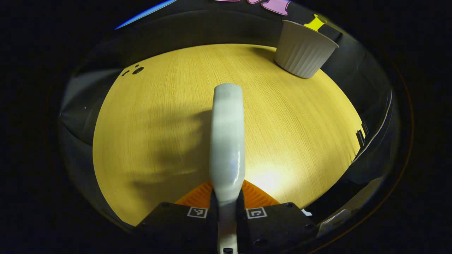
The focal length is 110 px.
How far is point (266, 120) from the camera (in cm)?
20.9
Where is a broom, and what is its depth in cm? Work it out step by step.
Pixel: (227, 137)
Opposite edges: (209, 168), (245, 168)
Size in the image = 245 − 209 = 36 px
Real size ≈ 3.5 cm
Depth = focal length × real size / size in the image = 110 × 3.5 / 36 = 10.7 cm
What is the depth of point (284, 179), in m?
0.163
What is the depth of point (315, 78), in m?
0.308
